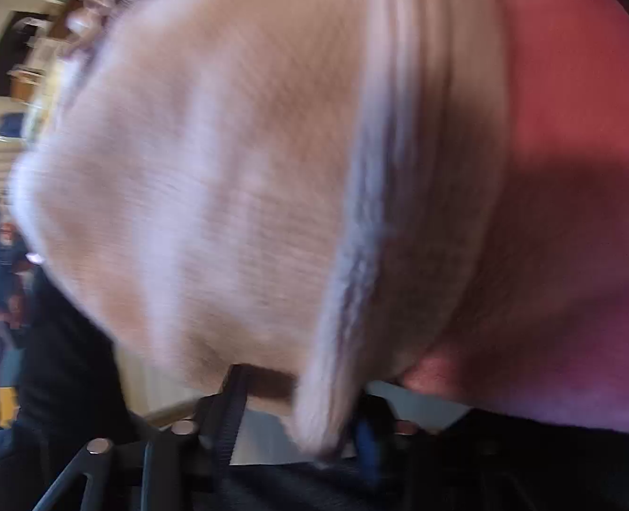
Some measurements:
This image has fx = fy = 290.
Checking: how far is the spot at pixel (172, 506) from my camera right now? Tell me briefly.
The spot at pixel (172, 506) sits about 3.7 cm away.
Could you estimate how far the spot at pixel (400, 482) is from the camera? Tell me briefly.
Looks like 5.2 cm.
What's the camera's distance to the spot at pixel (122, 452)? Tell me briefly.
Roughly 5.3 cm from the viewpoint.
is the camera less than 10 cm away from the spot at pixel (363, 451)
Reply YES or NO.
YES
